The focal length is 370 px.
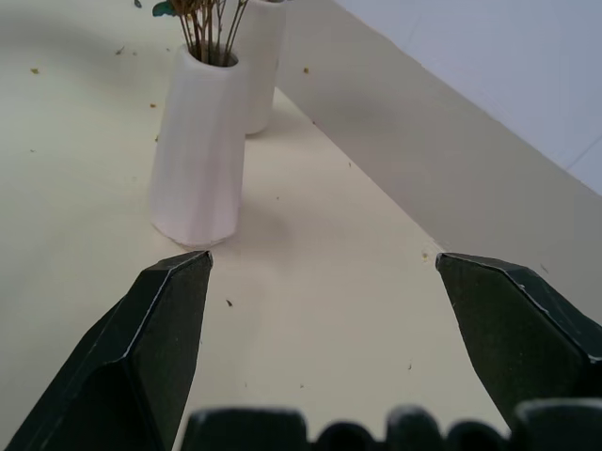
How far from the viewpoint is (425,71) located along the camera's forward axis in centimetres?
72.9

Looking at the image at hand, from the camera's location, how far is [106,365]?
0.057 metres

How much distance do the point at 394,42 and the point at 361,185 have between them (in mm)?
469

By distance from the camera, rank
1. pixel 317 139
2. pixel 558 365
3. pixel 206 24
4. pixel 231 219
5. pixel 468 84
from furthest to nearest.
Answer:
pixel 468 84, pixel 317 139, pixel 231 219, pixel 206 24, pixel 558 365

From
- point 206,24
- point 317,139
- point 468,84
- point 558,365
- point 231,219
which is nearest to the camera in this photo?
point 558,365

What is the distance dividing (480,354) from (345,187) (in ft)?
1.166

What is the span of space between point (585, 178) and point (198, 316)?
710mm

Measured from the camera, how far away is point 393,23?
743 mm

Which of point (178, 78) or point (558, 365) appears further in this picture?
point (178, 78)

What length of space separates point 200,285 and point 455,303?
65mm

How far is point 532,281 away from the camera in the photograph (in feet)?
0.238

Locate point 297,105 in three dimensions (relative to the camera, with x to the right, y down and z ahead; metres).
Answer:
(0.000, -0.166, 0.519)

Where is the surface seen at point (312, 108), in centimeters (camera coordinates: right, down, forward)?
(2.1, -16.5, 52.8)

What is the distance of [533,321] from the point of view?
67 millimetres

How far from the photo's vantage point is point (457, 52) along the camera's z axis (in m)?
0.674

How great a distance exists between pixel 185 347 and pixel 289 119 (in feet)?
1.445

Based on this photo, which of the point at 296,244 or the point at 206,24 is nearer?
the point at 206,24

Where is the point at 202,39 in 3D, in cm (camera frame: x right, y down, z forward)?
(-5.7, -11.1, 22.2)

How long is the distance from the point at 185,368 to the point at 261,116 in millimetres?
370

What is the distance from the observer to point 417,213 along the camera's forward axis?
1.440 feet

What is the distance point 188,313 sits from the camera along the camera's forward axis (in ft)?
0.274

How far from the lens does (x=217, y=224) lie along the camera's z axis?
29.2 centimetres

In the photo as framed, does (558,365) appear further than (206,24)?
No
